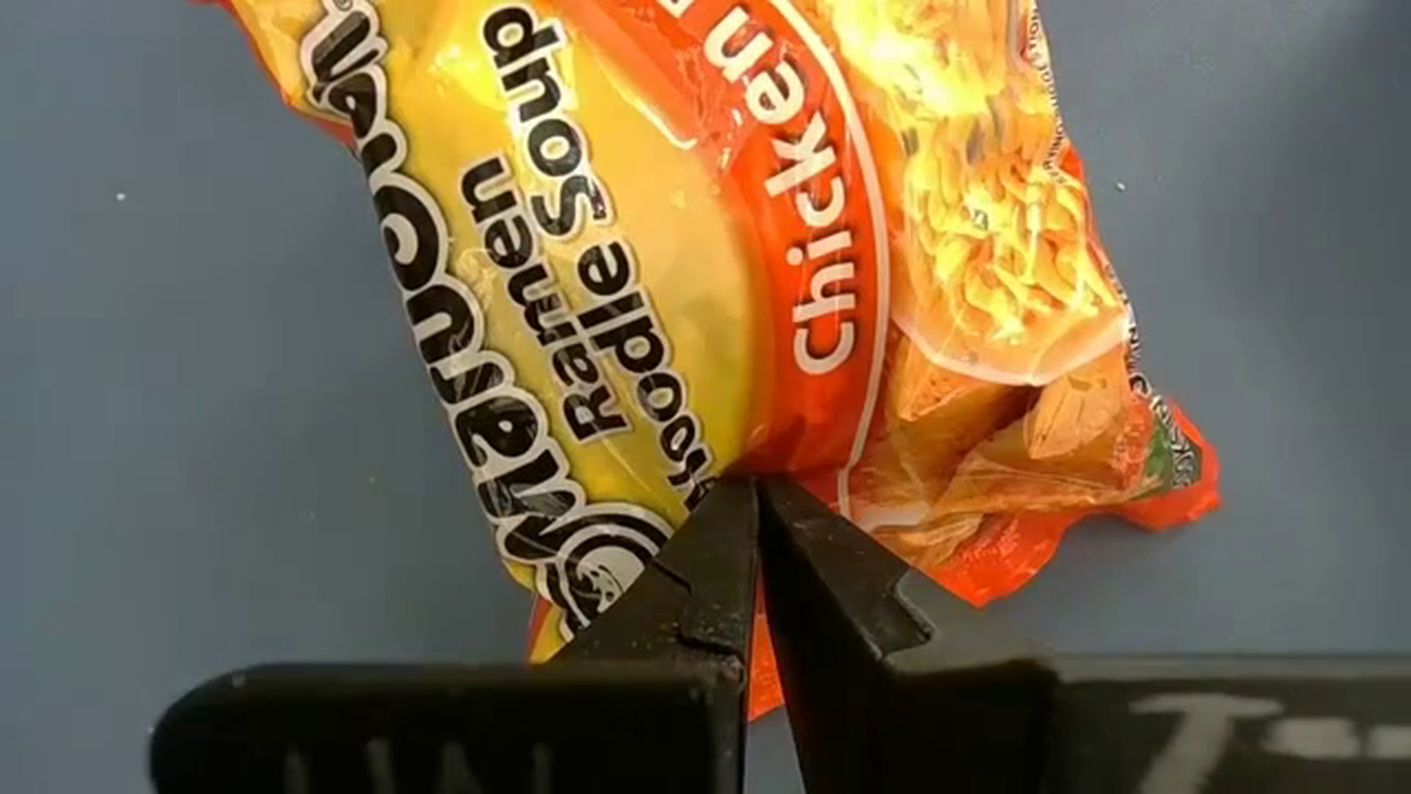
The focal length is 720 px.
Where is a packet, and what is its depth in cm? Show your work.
Position in the image: (752, 267)
Opposite edges: (429, 371), (1058, 121)
Size in the image = √((1058 - 429)² + (371 - 121)²) = 677 px
Real size ≈ 9.9 cm
Depth = focal length × real size / size in the image = 720 × 9.9 / 677 = 10.5 cm
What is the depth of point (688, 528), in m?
0.086
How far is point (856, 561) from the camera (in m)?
0.077
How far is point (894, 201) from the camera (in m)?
0.097
